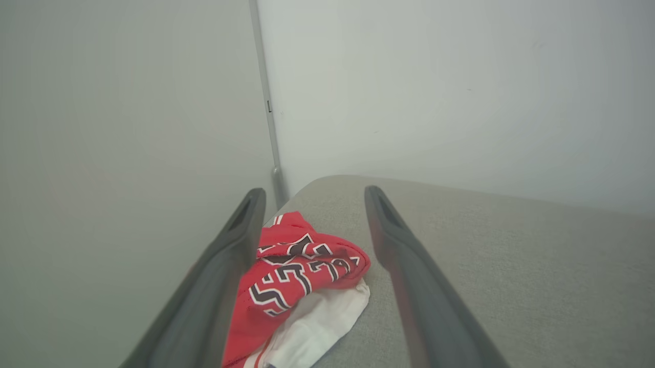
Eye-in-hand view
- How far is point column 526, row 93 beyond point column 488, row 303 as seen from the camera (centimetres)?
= 26.4
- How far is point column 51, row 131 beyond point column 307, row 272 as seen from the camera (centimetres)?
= 8.7
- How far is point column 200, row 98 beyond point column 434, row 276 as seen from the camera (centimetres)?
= 50.5
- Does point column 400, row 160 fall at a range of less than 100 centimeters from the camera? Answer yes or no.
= yes
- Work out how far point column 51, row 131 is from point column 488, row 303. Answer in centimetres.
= 60.4
